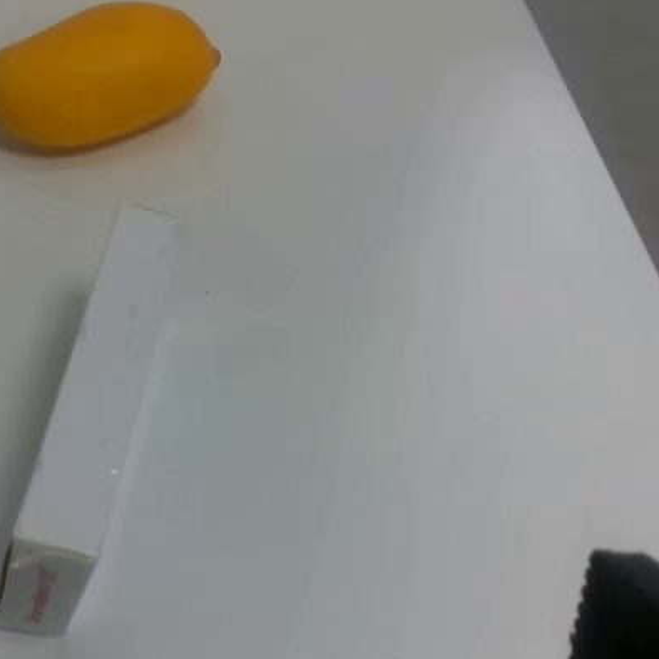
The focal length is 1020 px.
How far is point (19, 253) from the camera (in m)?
0.503
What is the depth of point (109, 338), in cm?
37.5
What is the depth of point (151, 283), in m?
0.392
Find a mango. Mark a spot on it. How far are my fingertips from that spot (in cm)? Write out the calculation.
Where the fingertips would meet: at (203, 626), depth ~ 12.0 cm
Mango: at (117, 69), depth ~ 51.3 cm
Ahead = object depth - fingertip depth = 51.3 - 12.0 = 39.3 cm
Right of the fingertips ~ -3.5 cm
Down from the fingertips ~ -18.2 cm
Straight-line distance = sqrt(ahead**2 + right**2 + down**2) = sqrt(39.3**2 + (-3.5)**2 + (-18.2)**2) = 43.5 cm
